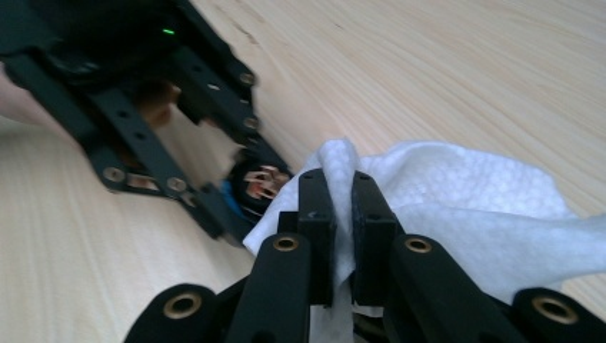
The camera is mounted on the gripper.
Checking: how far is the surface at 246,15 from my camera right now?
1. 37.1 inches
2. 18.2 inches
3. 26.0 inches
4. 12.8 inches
4.
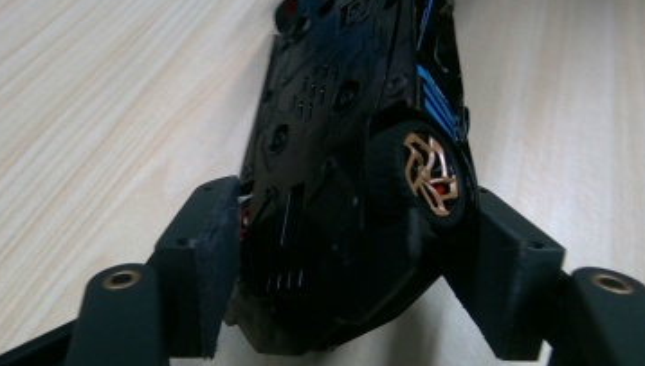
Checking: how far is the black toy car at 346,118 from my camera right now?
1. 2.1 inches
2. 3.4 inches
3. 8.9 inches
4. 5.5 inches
2.
